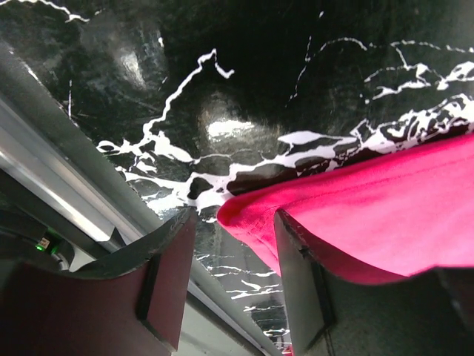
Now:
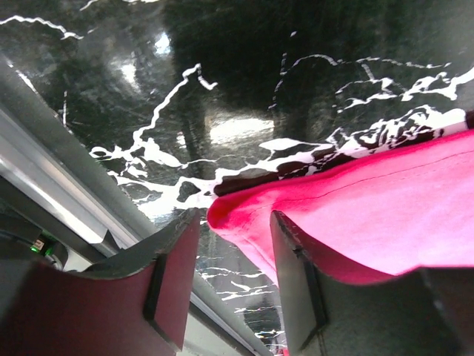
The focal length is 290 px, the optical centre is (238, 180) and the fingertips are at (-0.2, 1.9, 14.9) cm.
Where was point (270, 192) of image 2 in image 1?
[287, 189]
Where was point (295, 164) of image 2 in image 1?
[314, 159]
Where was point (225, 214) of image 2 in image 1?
[238, 212]
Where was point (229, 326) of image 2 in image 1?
[238, 324]
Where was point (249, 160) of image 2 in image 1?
[266, 155]
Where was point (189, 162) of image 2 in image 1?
[202, 157]
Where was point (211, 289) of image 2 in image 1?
[220, 287]
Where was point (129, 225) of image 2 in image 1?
[138, 222]
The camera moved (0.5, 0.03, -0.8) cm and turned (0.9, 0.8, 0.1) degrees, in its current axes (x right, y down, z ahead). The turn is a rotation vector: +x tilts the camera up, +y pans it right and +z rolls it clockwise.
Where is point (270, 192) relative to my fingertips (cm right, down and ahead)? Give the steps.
In image 1: (287, 189)
Lens distortion: small
Corrected for the turn = (287, 189) rotated by (-0.9, -0.8, -0.1) degrees = (283, 193)
Shift in x = 283 - 270 = 13 px
Pixels from centre = 283 - 238 = 45 px
Depth = (focal length * move right - pixels from centre * move ahead) / shift = (290 * 0.5 - 45 * (-0.8)) / 13 = (145 - (-36)) / 13 = 181 / 13 = 13.9 cm
Right of the camera = (x - centre x) * depth / focal length = (270 - 238) * 13.9 / 290 = 1.5 cm
Down from the camera = (y - centre y) * depth / focal length = (192 - 180) * 13.9 / 290 = 0.6 cm
Offset = (right, down, depth) - fingertips = (1.5, 0.6, 13.9) - (-0.2, 1.9, 14.9) = (1.7, -1.3, -1.0) cm
Would the fingertips close on that exact spot? maybe
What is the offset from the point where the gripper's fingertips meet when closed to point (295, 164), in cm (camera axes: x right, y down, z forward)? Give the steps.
In image 1: (314, 159)
Lens distortion: small
Corrected for the turn = (314, 159) rotated by (-0.9, -0.8, -0.1) degrees = (310, 164)
Shift in x = 310 - 295 = 15 px
Pixels from centre = 310 - 238 = 72 px
Depth = (focal length * move right - pixels from centre * move ahead) / shift = (290 * 0.5 - 72 * (-0.8)) / 15 = (145 - (-57.6)) / 15 = 202.6 / 15 = 13.5 cm
Right of the camera = (x - centre x) * depth / focal length = (295 - 238) * 13.5 / 290 = 2.7 cm
Down from the camera = (y - centre y) * depth / focal length = (164 - 180) * 13.5 / 290 = -0.7 cm
Offset = (right, down, depth) - fingertips = (2.7, -0.7, 13.5) - (-0.2, 1.9, 14.9) = (2.9, -2.6, -1.4) cm
Would the fingertips close on that exact spot? no
